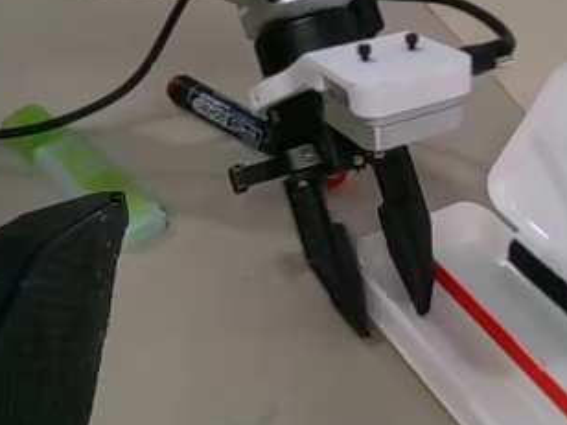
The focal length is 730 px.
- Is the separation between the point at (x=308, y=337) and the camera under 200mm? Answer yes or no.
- no
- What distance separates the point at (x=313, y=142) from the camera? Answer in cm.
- The camera is 30.7cm from the point at (x=313, y=142).
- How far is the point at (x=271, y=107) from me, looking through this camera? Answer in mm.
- It's 304mm away.
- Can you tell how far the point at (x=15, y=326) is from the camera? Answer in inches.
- 2.7in from the camera.
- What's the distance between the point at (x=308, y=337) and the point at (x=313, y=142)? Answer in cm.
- Straight line: 8.5cm.
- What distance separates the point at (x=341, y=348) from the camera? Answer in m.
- 0.316m from the camera.
